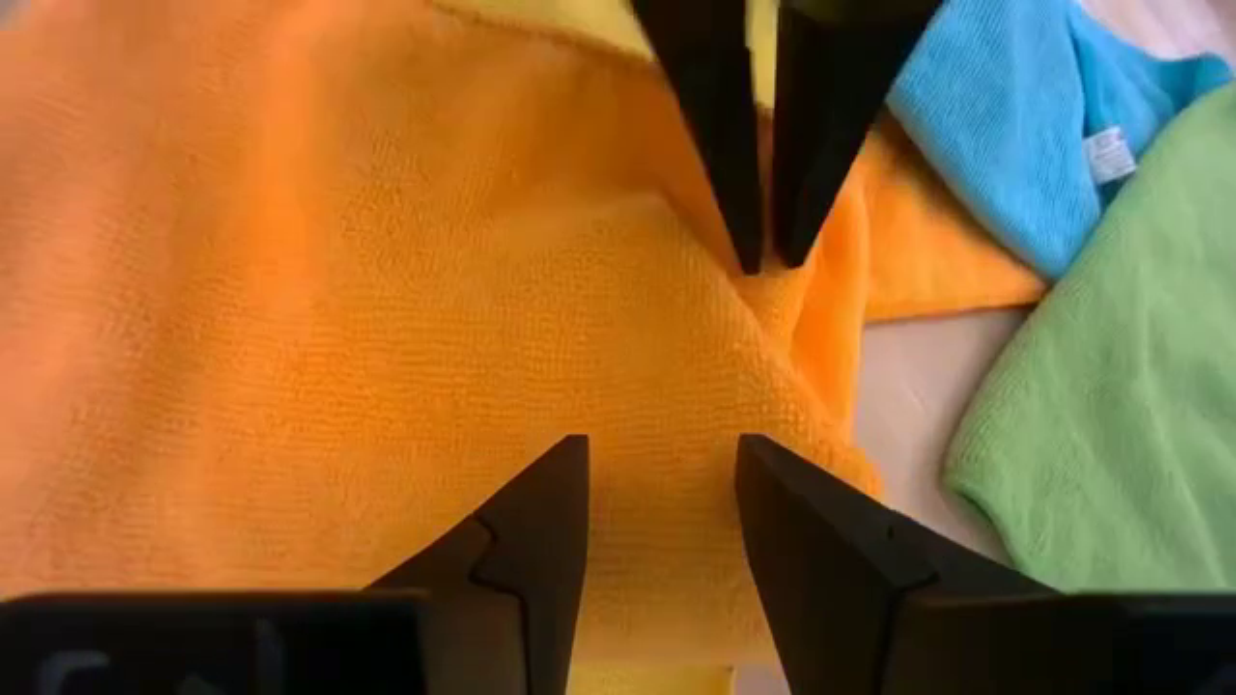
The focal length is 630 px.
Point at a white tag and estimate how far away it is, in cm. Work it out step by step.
Location: (1109, 153)
Edge pixels: (1098, 133), (1118, 179)
Apparent span = sqrt((1118 - 1098)^2 + (179 - 133)^2) = 50 px
Actual span ≈ 2.2 cm
Distance = focal length * actual span / apparent span = 630 * 2.2 / 50 = 27.7 cm
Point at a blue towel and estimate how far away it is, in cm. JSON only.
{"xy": [1018, 80], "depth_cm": 23.7}
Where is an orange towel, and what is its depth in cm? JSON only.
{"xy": [367, 263], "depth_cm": 15.5}
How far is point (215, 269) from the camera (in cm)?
14.7
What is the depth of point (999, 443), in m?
0.202
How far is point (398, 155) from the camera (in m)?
0.167
